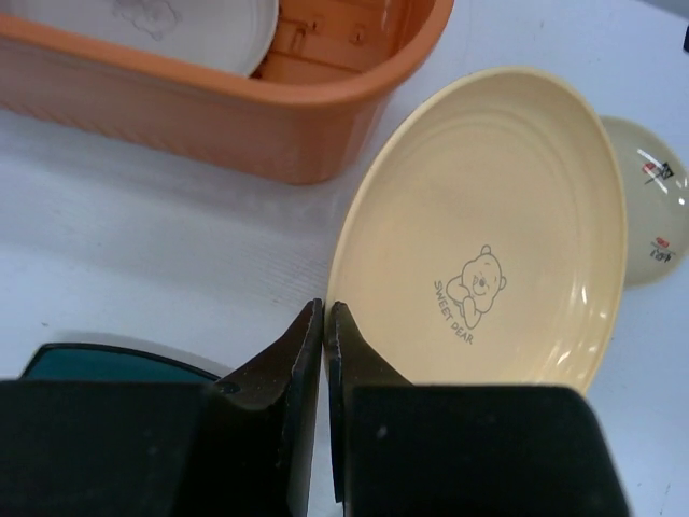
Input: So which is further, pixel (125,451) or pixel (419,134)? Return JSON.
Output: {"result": "pixel (419,134)"}
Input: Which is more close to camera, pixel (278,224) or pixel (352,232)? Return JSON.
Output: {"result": "pixel (352,232)"}
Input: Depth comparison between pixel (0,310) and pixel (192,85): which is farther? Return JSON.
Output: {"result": "pixel (0,310)"}
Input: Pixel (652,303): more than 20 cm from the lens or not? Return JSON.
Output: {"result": true}
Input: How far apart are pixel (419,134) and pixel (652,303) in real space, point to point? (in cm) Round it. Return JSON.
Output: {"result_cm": 32}
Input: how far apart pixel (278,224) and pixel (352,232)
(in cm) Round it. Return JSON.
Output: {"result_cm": 19}
